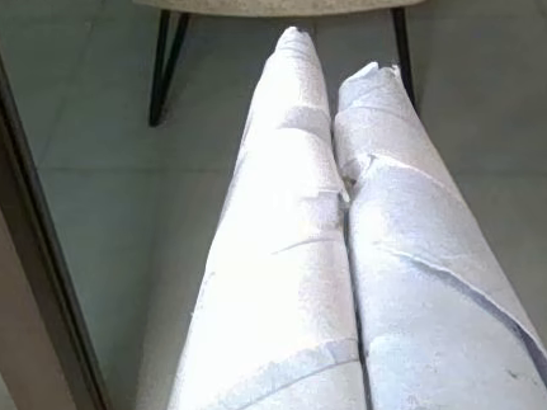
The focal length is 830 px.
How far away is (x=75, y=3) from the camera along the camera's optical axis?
2.120 meters

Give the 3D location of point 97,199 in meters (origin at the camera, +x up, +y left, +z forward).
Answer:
(0.010, 0.357, 1.673)

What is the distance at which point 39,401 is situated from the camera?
1.018 metres

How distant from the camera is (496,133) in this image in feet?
5.657

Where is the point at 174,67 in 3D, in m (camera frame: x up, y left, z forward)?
(0.323, 0.233, 1.937)

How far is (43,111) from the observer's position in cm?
184.7

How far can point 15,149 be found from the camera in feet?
2.575

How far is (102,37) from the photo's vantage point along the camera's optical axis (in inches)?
79.53

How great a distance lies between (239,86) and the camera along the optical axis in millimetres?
1852

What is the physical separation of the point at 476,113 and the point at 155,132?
27.35 inches

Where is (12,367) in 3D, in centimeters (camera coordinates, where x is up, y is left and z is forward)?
(-19.0, 30.5, 96.8)

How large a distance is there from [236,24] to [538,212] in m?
0.876

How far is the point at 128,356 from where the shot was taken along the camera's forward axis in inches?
56.33

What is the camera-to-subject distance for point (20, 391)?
3.297ft
